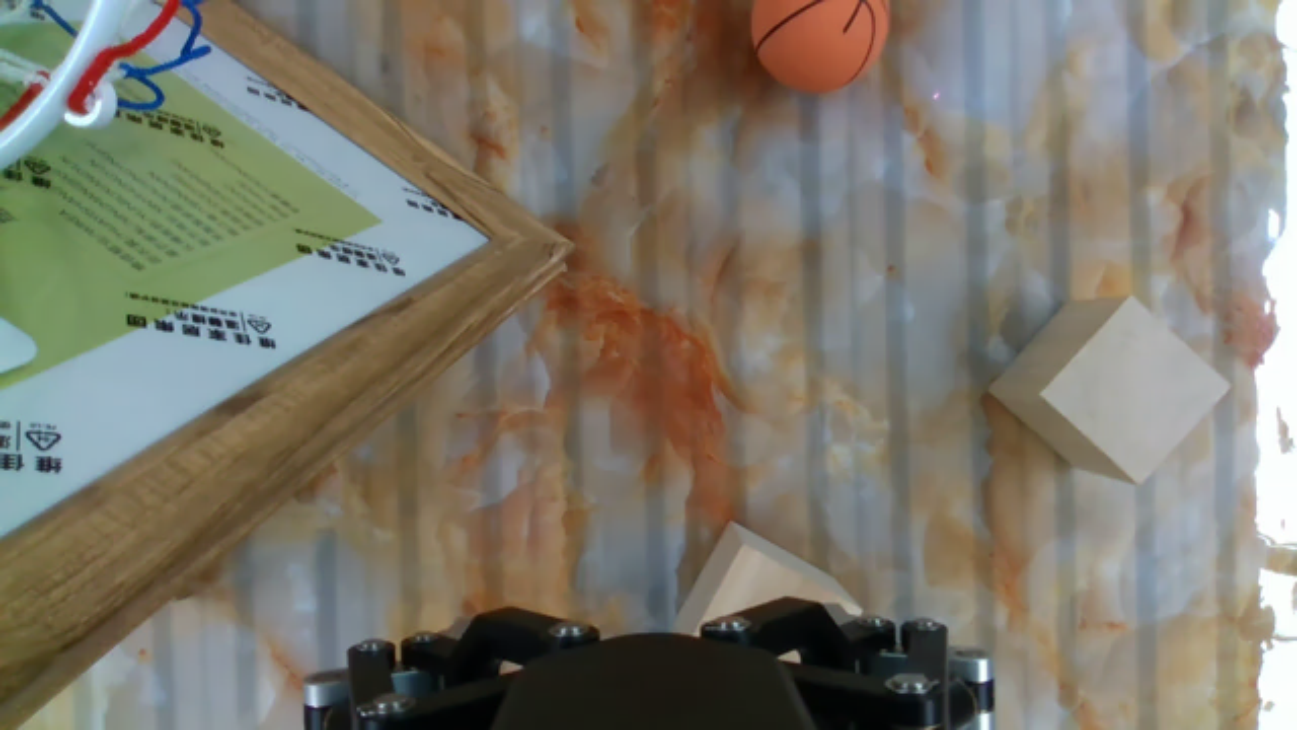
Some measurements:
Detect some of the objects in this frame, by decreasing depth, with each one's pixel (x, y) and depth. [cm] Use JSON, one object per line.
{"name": "wooden block", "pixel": [744, 570], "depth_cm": 38.5}
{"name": "wooden block", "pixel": [1105, 384], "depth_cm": 38.5}
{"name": "wooden framed board", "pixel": [146, 449], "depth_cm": 21.9}
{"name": "mini basketball hoop", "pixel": [78, 92], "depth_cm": 19.0}

